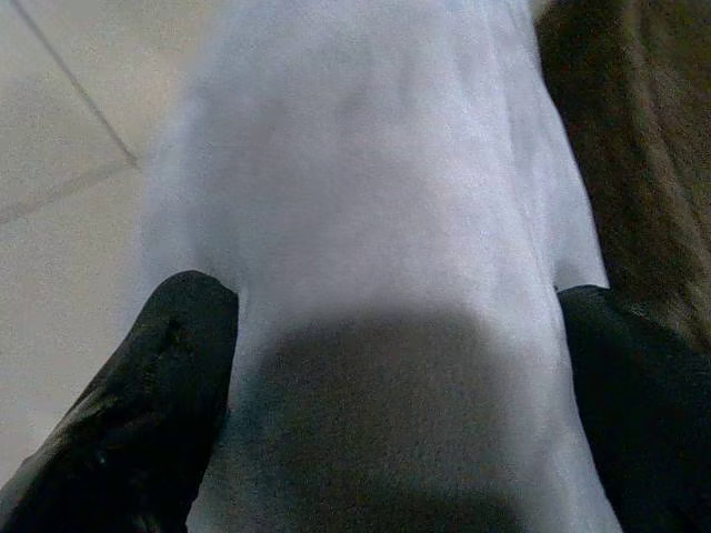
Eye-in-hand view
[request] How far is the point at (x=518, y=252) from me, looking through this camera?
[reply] 7.8 centimeters
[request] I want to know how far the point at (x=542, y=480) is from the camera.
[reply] 6.8 centimeters
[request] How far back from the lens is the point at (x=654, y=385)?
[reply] 6.8 centimeters
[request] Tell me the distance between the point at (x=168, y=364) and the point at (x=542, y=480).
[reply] 5.9 centimeters
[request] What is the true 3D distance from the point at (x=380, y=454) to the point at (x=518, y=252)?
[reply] 4.0 centimeters
